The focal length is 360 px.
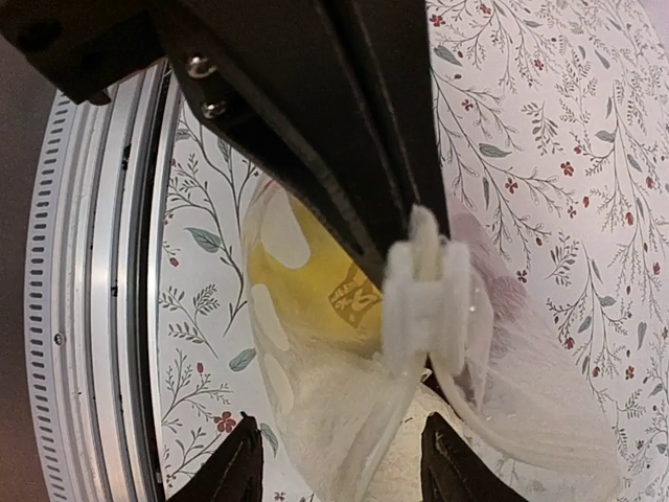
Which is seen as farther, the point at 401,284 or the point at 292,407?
the point at 292,407

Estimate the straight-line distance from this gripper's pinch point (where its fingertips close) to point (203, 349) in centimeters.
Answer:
20.1

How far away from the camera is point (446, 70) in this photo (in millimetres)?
310

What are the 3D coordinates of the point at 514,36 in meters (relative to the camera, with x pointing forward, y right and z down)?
(0.326, 0.207, -0.246)

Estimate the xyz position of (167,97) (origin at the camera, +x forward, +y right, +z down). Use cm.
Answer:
(29.0, -15.9, -14.2)

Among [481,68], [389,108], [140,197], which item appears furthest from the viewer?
[481,68]

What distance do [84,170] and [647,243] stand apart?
60.4 cm

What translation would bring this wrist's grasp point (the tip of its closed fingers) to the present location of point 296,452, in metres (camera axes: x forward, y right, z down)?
(0.155, -0.033, 0.108)

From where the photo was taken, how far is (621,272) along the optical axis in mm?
296

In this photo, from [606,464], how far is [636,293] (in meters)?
0.20

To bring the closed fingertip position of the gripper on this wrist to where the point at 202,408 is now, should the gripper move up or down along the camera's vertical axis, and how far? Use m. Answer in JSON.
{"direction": "down", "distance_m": 0.077}

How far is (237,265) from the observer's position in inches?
10.70

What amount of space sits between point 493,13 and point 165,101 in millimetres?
376

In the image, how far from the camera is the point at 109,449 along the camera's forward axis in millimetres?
241

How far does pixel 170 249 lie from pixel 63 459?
0.25 metres

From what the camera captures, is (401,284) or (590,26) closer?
(401,284)

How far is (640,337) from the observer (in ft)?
0.95

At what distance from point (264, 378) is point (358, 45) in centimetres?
25.6

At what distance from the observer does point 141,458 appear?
244 millimetres

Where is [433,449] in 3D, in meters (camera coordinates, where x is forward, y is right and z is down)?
(0.077, 0.024, 0.050)

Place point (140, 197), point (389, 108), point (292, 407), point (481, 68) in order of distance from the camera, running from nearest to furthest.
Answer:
point (389, 108) < point (292, 407) < point (140, 197) < point (481, 68)

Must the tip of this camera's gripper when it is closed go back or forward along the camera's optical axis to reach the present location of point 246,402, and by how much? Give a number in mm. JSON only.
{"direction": "forward", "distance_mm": 165}

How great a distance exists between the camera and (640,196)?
0.31 m

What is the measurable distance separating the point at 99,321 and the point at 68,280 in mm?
50

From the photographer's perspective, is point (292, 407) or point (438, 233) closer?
point (438, 233)

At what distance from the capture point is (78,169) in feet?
0.89

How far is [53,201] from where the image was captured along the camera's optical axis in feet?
0.87
